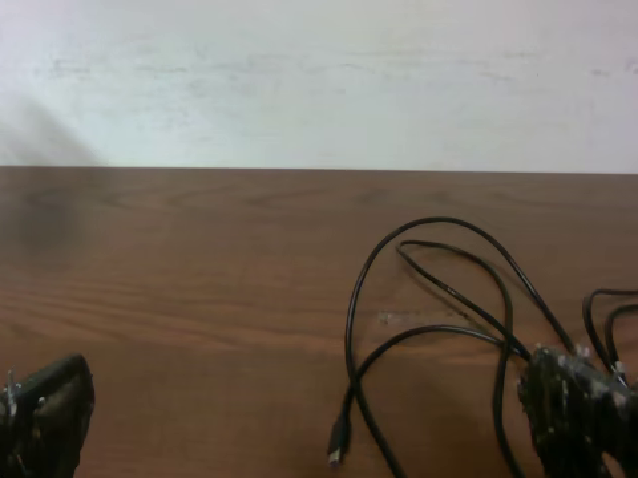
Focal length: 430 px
[INFO] range to the surface at (620,337) (centimetres): 33
[INFO] the surface at (520,310) depth from viewpoint (centimetres): 36
[INFO] more distant of the surface at (497,242) / the surface at (550,88): surface at (550,88)
[INFO] the surface at (278,320) camera distance (centimetres): 35
[INFO] the surface at (45,24) distance from lens (centimetres): 54
[INFO] distance between the surface at (620,337) and the surface at (550,88) (centimetres): 34
[INFO] range to the surface at (588,48) (centimetres): 51
